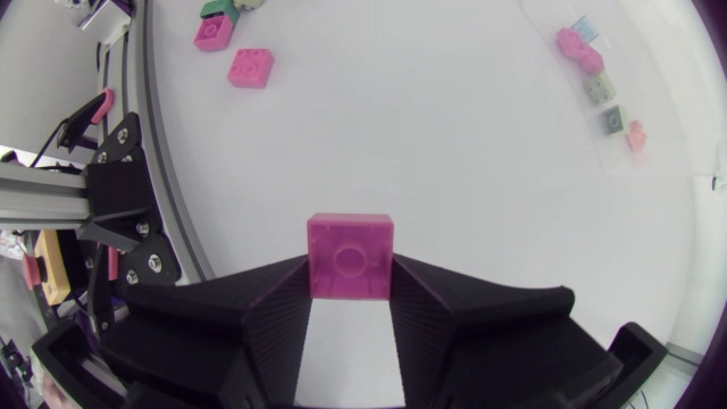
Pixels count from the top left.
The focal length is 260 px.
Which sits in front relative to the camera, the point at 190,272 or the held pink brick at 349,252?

The held pink brick at 349,252, it seems.

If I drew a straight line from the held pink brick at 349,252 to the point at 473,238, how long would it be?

Roughly 13.9 centimetres in a straight line.

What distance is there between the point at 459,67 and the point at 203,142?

It comes to 24.1 centimetres.

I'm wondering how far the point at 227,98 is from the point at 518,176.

It's about 26.9 centimetres.

